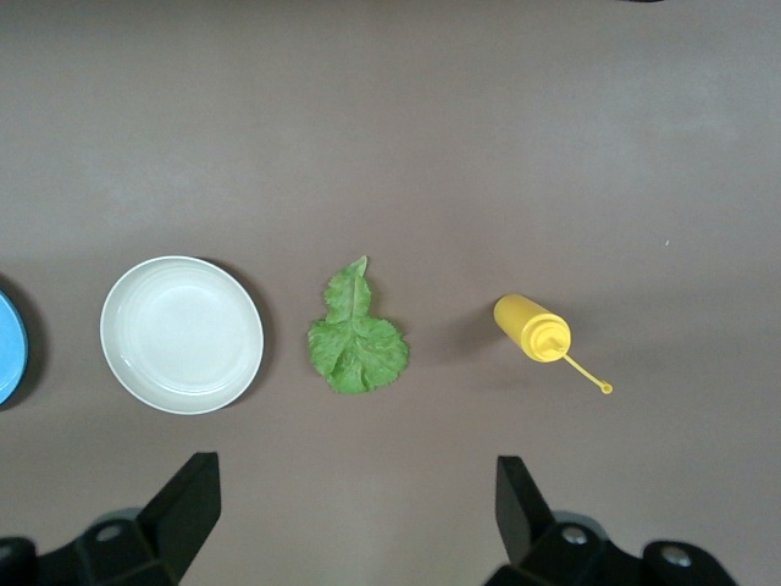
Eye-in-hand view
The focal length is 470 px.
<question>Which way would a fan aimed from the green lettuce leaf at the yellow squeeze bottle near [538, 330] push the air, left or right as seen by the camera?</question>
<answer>right</answer>
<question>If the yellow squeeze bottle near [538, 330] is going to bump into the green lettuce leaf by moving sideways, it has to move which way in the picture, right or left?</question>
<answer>left</answer>
